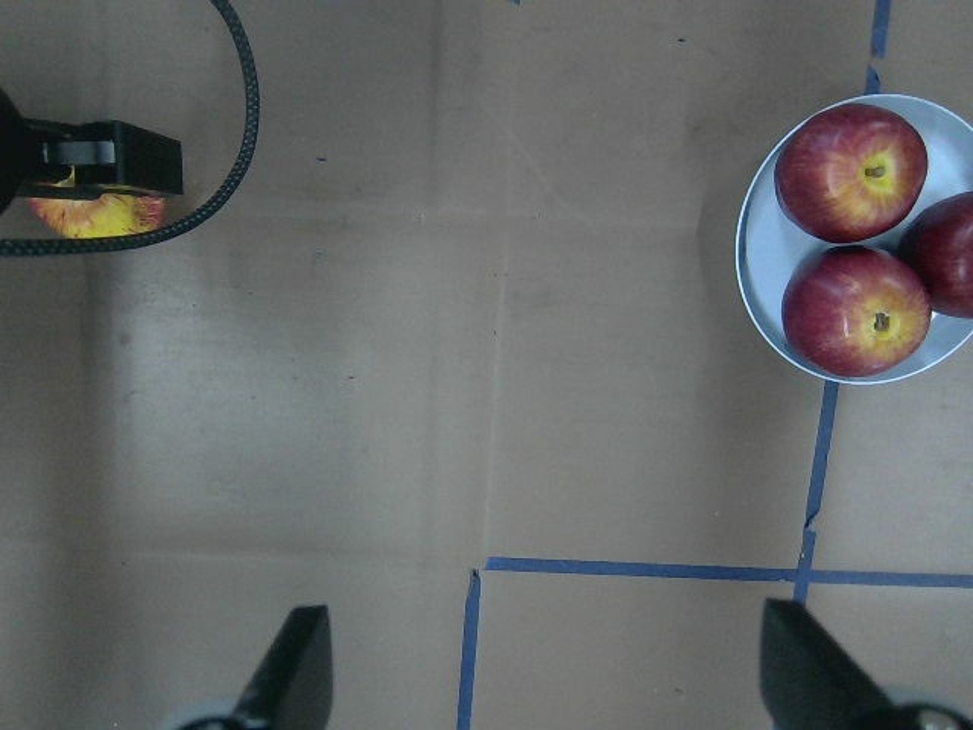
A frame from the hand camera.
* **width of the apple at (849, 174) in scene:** 7.9 centimetres
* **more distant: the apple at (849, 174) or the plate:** the plate
